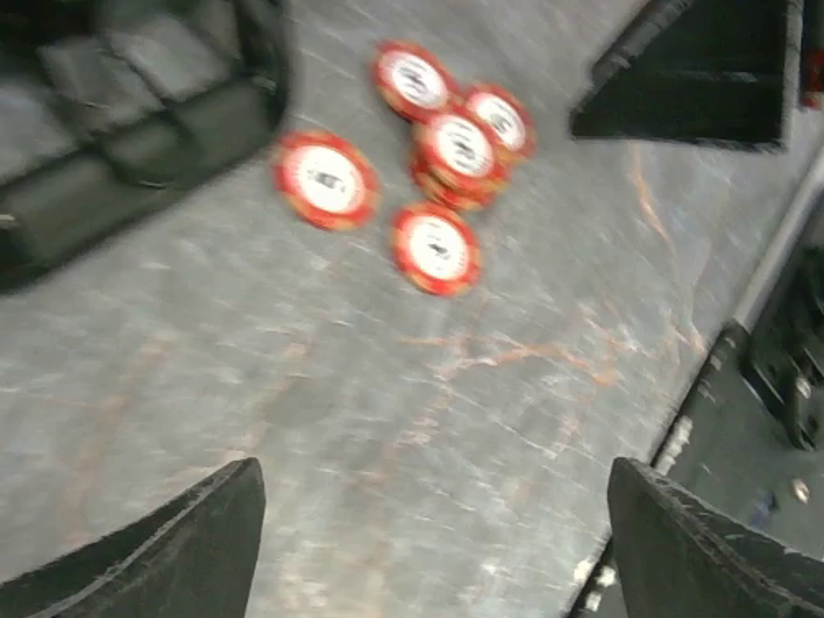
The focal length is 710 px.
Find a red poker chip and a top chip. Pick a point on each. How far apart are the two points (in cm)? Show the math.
Red poker chip: at (435, 240), depth ≈ 28.1 cm
Top chip: at (416, 84), depth ≈ 29.6 cm
Difference across the image ≈ 6.9 cm
Depth difference = 29.6 - 28.1 = 1.5 cm
Distance = √(difference across the image² + depth difference²) = √(6.9² + 1.5²) = 7.1 cm
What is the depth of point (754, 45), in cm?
22.9
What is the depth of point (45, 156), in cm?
21.2
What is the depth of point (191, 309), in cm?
22.5
